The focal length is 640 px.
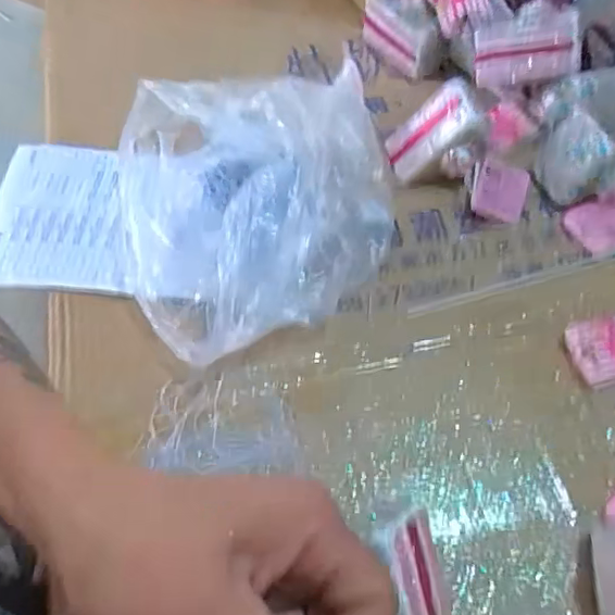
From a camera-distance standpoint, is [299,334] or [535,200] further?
[535,200]

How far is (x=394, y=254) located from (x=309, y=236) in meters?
0.09

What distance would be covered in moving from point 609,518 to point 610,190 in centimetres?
27.8

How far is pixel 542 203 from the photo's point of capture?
553 millimetres

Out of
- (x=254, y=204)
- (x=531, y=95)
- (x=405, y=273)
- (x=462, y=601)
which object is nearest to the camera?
(x=462, y=601)

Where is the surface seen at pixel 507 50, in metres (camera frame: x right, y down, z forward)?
(0.183, -0.235, 0.583)

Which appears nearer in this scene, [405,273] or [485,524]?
[485,524]

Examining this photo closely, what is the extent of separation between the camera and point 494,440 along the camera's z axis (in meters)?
0.44

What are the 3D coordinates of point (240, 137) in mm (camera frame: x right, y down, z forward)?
(-54, -138, 517)

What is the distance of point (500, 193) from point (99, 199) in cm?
34.7

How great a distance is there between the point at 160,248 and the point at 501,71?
35.2 centimetres

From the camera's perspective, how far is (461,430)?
45.0 cm

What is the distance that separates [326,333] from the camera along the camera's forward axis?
0.48 metres

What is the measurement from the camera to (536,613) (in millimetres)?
385

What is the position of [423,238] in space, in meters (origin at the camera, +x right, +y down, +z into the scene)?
(0.099, -0.059, 0.544)

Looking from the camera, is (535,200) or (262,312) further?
(535,200)

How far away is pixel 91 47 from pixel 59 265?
0.40m

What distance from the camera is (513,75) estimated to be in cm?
58.7

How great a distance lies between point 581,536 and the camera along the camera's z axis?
404mm

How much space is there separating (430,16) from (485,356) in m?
0.34

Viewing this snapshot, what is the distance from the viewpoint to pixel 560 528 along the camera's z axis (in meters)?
0.41

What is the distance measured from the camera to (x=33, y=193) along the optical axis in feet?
1.81

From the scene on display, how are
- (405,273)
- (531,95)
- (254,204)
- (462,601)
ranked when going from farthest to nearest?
(531,95), (405,273), (254,204), (462,601)
